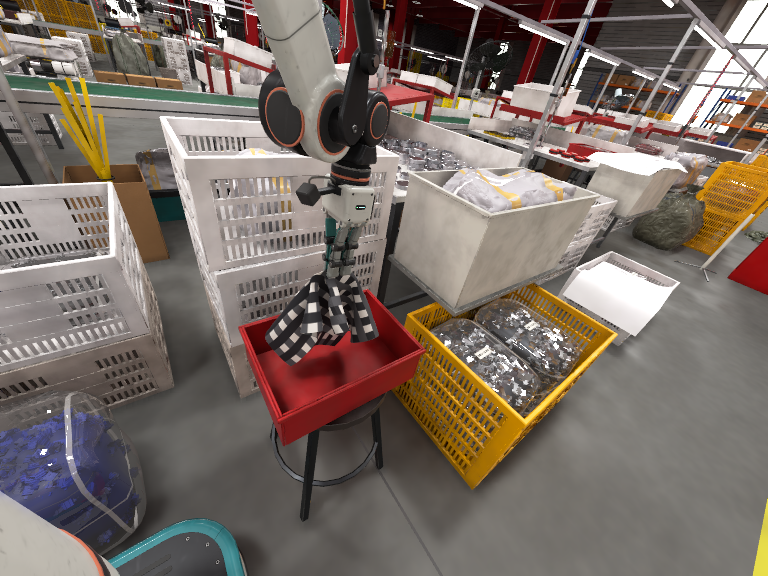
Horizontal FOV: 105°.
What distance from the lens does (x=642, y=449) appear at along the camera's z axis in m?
1.210

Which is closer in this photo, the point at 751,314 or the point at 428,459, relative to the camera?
the point at 428,459

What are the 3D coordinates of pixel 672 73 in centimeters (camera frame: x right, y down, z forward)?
(940.8, -699.5, 965.4)

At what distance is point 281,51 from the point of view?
266 millimetres

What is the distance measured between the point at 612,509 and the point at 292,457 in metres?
1.103

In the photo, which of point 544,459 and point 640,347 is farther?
point 640,347

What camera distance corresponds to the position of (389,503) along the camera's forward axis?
0.927 meters

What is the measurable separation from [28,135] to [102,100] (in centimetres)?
35.2

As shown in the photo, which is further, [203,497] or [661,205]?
[661,205]

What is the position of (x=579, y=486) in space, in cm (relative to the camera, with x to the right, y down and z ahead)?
(69.7, 70.7, 105.5)

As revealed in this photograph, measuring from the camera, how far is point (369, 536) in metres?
0.854

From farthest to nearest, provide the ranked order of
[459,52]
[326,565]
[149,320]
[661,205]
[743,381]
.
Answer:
1. [459,52]
2. [661,205]
3. [743,381]
4. [149,320]
5. [326,565]

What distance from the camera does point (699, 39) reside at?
9.062 metres

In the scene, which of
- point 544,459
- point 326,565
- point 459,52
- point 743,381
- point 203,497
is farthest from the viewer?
point 459,52

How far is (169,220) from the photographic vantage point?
6.814 ft

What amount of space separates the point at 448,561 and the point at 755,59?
14.695m

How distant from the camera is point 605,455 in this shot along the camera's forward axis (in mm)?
1165

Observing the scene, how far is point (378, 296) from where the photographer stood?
1.362 m

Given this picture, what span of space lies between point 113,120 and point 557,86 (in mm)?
5183

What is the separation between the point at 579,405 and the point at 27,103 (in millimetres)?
2878

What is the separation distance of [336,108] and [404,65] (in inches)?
1091.66

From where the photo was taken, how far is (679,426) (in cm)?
133.1

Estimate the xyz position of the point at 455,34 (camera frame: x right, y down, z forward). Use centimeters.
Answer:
(664.5, -2355.8, 2751.3)
